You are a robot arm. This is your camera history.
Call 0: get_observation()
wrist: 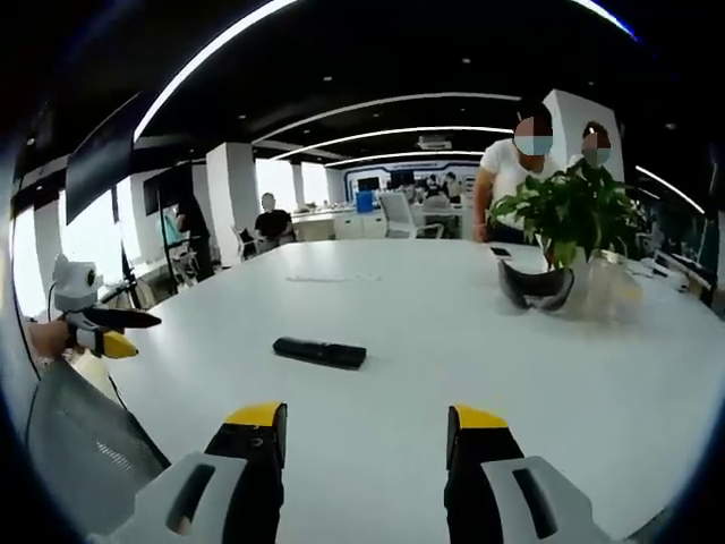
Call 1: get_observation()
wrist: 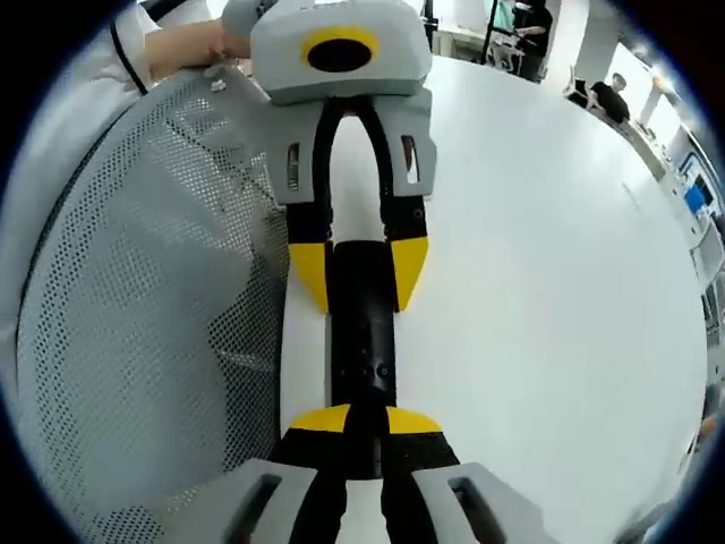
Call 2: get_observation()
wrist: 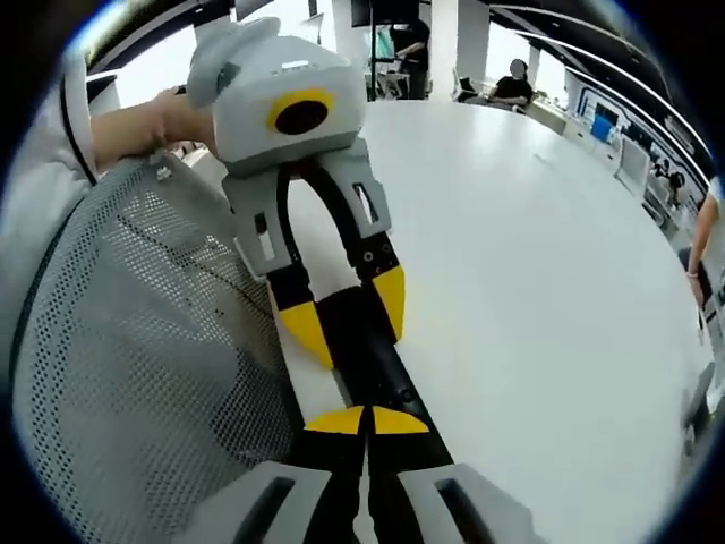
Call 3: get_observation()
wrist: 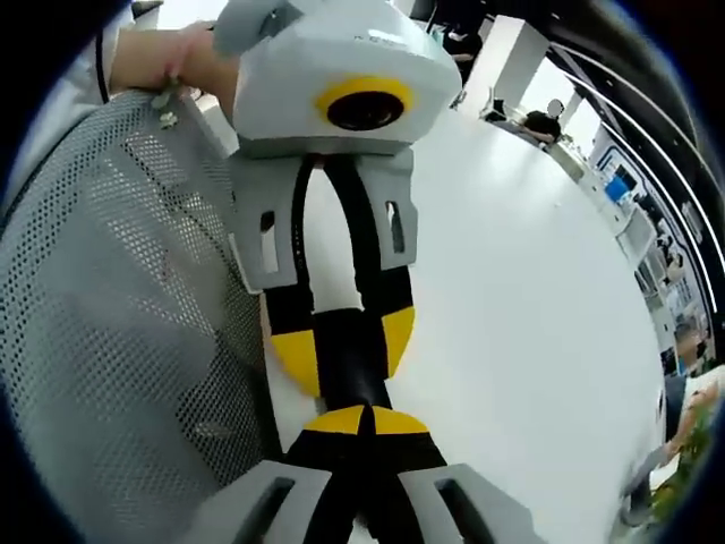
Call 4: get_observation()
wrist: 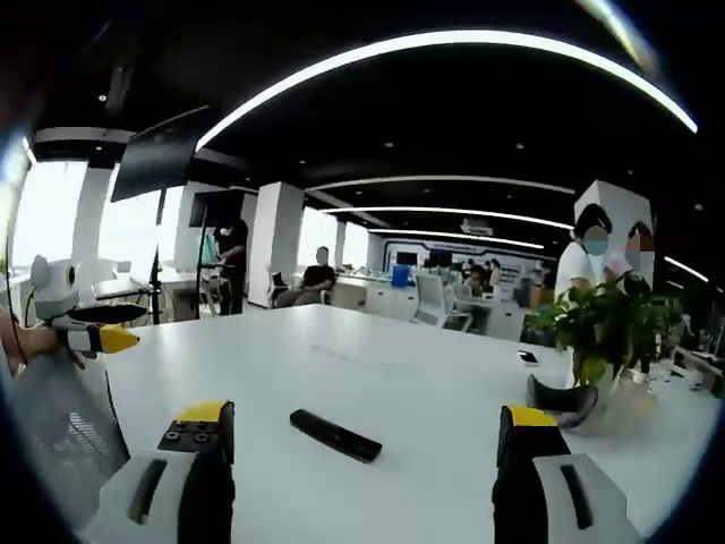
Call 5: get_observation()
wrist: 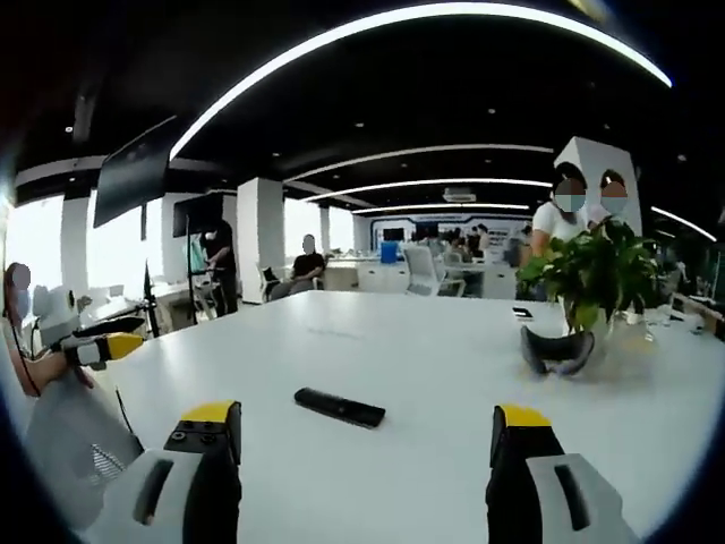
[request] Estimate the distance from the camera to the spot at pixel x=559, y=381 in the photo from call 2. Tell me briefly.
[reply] Looks like 5.3 inches.
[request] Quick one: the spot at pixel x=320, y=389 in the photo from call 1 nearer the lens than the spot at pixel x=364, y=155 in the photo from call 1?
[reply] yes
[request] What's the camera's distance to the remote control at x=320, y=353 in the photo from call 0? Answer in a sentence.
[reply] It's about 13.3 inches away.
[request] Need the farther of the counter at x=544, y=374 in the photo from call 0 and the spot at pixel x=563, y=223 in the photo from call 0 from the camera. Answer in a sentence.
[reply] The spot at pixel x=563, y=223 in the photo from call 0 is more distant.
